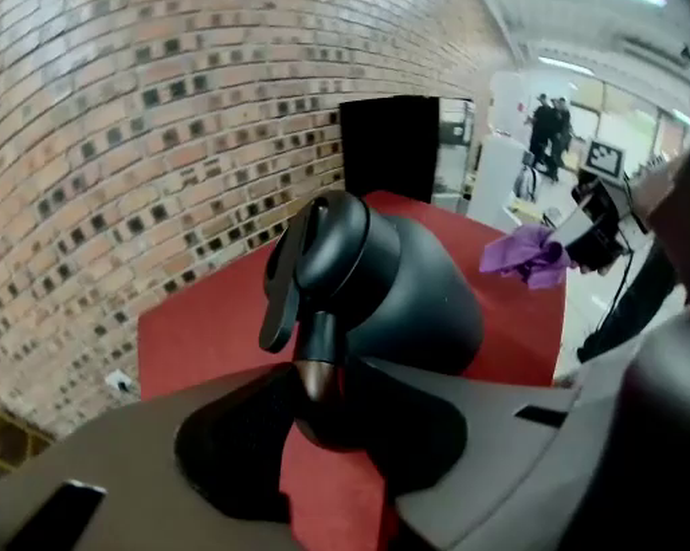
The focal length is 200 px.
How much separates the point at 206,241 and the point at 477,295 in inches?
29.51

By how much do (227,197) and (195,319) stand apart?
424 mm

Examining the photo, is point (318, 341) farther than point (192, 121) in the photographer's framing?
No

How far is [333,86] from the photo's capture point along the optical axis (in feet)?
1.909

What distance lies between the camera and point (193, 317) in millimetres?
325

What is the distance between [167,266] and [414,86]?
4.919 feet

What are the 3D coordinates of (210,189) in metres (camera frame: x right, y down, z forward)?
(-0.410, -0.260, 0.501)

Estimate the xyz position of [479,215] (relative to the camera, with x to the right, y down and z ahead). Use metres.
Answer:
(1.088, -0.453, 1.448)

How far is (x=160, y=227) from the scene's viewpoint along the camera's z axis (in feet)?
1.450

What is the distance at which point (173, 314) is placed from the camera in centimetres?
32.7

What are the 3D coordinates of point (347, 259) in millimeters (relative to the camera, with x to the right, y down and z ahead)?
(1, -8, 101)

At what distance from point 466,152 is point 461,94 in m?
1.293

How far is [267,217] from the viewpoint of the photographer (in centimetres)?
70.1

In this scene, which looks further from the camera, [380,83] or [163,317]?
[380,83]

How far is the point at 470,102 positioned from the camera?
0.544 meters

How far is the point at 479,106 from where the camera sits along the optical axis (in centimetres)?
165.5

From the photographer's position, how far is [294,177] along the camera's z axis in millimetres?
692

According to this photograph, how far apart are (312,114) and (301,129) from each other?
0.074m

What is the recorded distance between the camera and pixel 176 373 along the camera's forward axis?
244 millimetres

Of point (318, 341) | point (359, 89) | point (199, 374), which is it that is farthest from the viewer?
point (359, 89)

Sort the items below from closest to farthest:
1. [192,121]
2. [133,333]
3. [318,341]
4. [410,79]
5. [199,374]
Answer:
[318,341], [199,374], [192,121], [133,333], [410,79]

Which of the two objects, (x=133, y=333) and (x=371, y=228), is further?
(x=133, y=333)

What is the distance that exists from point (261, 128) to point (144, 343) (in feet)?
2.201
